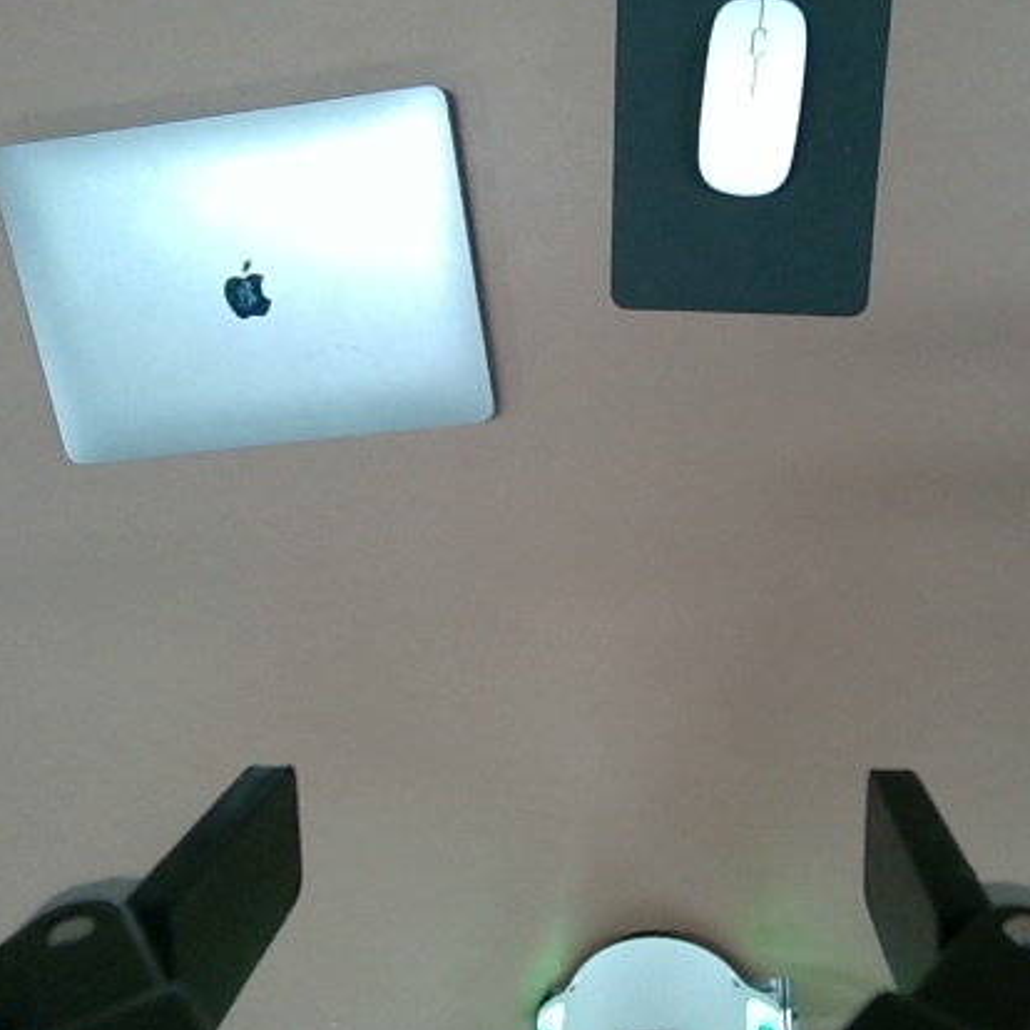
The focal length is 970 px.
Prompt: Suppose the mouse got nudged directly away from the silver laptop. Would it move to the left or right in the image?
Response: Right.

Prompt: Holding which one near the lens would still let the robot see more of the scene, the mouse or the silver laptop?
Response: The mouse.

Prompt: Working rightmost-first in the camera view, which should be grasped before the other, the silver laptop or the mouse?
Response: The mouse.

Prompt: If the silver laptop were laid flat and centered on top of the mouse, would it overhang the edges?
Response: Yes.

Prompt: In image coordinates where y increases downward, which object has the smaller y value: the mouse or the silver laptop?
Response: The mouse.

